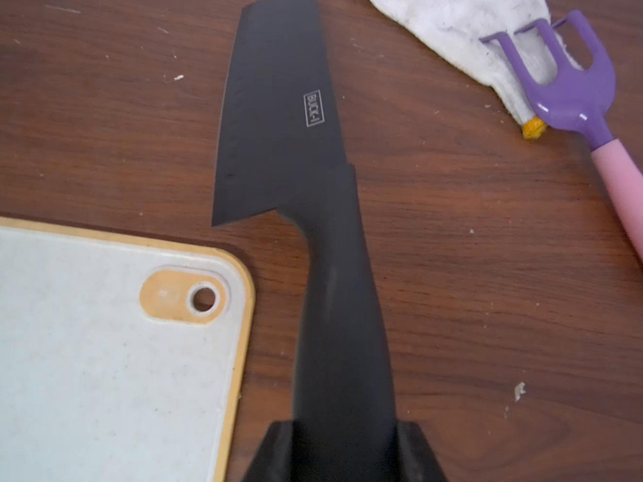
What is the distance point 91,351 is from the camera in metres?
0.168

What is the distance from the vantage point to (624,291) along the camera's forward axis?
216mm

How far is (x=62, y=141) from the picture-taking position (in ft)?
0.674

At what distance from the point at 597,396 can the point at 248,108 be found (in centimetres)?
26.4

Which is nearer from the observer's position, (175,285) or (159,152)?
(175,285)

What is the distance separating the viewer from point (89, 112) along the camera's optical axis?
213 millimetres

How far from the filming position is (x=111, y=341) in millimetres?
171

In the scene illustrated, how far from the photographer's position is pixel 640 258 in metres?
0.224

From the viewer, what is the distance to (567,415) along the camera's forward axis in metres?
0.189

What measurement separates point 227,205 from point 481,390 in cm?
17.3

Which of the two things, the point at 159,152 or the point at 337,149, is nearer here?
the point at 337,149

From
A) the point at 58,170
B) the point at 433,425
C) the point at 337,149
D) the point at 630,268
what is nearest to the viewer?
the point at 337,149

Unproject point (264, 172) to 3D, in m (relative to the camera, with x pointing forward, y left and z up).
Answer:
(0.165, 0.028, 0.032)

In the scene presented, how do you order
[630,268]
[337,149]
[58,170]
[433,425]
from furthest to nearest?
[630,268]
[58,170]
[433,425]
[337,149]

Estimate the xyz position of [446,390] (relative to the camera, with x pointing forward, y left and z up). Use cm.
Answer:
(18.5, -7.2, -8.0)

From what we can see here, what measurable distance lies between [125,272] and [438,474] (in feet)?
0.587

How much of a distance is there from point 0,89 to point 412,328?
0.293m

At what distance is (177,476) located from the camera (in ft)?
0.517

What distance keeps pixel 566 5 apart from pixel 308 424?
404 millimetres

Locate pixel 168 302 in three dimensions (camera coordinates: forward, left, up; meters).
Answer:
(0.179, 0.083, -0.031)

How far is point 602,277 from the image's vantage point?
0.217 metres

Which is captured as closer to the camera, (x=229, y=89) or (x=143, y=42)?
(x=229, y=89)

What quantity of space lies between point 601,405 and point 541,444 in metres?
0.048
